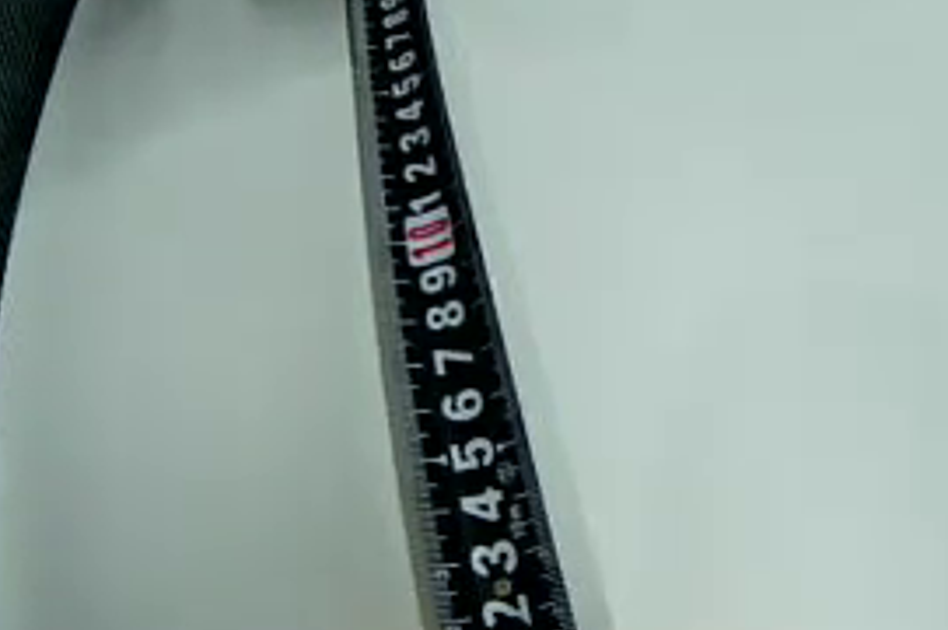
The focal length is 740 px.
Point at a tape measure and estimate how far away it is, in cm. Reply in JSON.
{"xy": [487, 551], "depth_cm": 12.8}
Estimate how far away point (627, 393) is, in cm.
15.2
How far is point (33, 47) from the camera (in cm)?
24.4
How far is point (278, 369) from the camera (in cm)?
15.9
